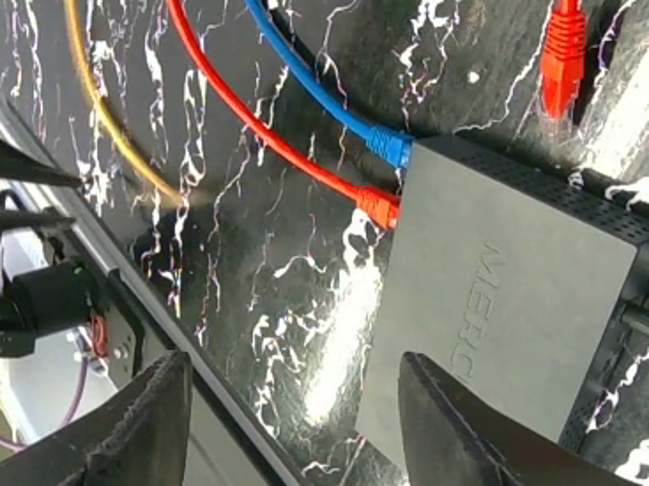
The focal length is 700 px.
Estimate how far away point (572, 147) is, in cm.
25.5
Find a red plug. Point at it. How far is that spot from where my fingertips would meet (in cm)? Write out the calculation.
Where the fingertips would meet: at (294, 364), depth ~ 14.9 cm
Red plug: at (565, 50), depth ~ 22.9 cm
Forward = object depth - fingertip depth = 22.9 - 14.9 = 8.0 cm
Right of the fingertips ~ 8.9 cm
Down from the fingertips ~ -9.4 cm
Distance = sqrt(forward**2 + right**2 + down**2) = sqrt(8.0**2 + 8.9**2 + (-9.4)**2) = 15.2 cm
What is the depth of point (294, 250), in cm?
40.4
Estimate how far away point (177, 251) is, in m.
0.520
